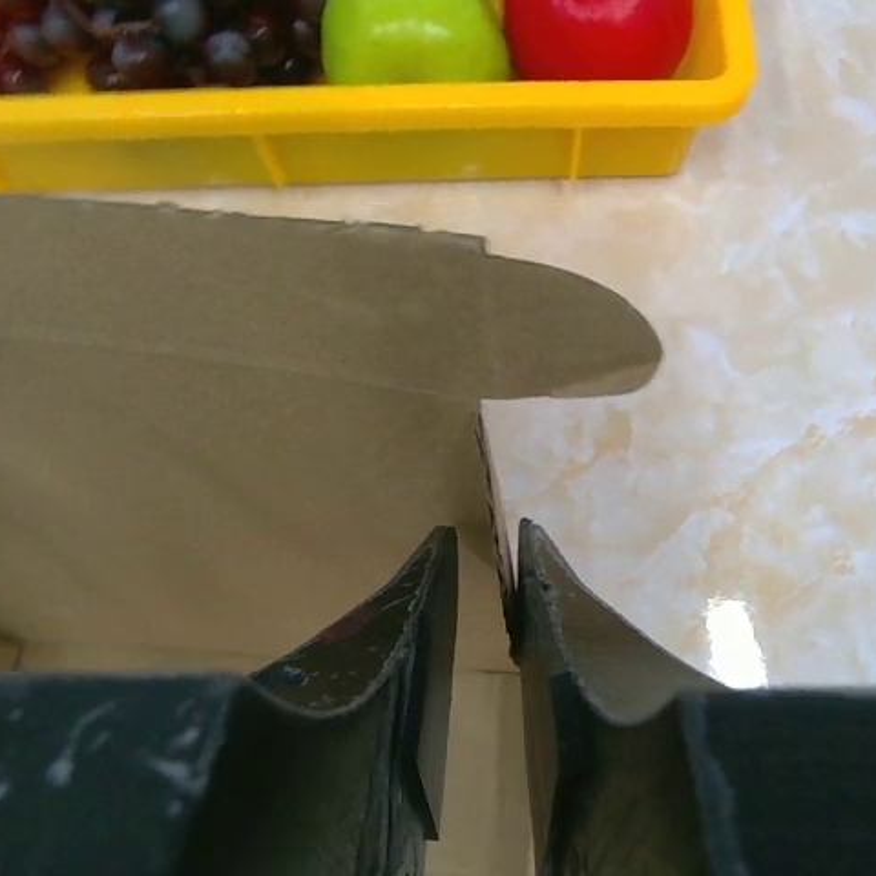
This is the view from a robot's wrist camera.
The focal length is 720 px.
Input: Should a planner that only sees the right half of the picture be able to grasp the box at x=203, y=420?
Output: no
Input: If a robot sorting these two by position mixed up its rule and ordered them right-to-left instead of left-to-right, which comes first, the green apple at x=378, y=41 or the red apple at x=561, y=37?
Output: the red apple
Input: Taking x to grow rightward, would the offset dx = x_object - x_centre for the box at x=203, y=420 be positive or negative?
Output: negative
